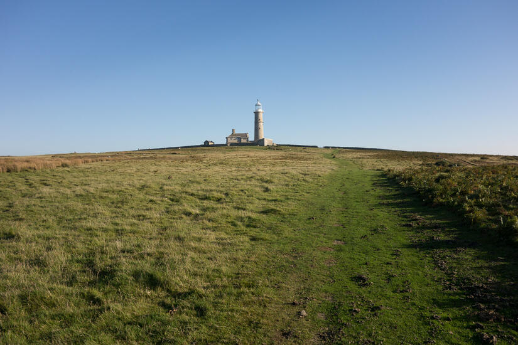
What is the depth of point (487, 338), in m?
5.004
